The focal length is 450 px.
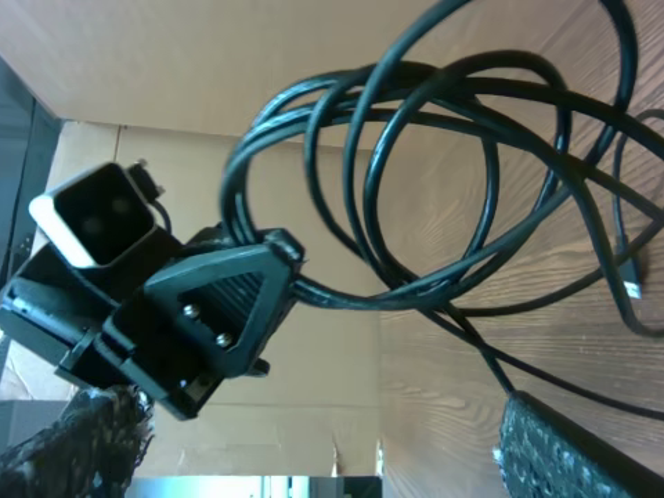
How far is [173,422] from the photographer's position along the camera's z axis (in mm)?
982

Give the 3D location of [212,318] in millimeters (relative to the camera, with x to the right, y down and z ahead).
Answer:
(-58, 34, 219)

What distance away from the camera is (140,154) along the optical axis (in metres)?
1.103

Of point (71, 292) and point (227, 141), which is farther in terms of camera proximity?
point (227, 141)

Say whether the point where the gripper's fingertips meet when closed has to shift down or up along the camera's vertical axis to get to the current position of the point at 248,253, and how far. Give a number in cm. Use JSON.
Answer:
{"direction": "up", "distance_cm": 3.2}

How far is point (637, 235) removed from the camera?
334 mm

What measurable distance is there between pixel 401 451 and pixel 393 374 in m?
0.150

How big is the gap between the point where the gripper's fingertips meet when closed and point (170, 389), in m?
0.153

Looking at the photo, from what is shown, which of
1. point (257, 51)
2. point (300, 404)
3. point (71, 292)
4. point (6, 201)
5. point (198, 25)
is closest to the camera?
point (71, 292)

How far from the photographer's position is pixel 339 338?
1073mm

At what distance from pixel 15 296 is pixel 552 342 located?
433 millimetres

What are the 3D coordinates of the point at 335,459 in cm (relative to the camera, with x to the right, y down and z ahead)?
(0.7, 47.3, 100.7)

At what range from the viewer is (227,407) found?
100.2 cm

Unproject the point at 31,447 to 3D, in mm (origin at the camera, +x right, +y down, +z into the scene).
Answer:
(-45, 30, 66)

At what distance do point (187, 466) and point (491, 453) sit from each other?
0.699 meters

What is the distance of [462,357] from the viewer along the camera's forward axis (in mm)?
622

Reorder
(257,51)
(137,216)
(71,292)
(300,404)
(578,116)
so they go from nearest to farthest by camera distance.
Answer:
(137,216)
(71,292)
(578,116)
(257,51)
(300,404)

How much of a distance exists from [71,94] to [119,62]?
18.4cm

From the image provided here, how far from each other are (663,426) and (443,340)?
39.0cm

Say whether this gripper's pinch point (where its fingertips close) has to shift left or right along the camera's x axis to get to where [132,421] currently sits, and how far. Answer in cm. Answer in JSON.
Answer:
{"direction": "left", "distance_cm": 4.0}

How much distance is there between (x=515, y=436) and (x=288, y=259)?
11.6 cm

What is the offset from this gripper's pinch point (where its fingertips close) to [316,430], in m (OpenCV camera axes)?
(-0.035, 0.377, 0.922)

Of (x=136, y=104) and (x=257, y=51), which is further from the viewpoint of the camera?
(x=136, y=104)

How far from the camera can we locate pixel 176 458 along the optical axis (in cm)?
96.3

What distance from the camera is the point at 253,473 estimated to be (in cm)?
97.9

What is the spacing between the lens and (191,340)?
0.748 feet

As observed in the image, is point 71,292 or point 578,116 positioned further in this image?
point 578,116
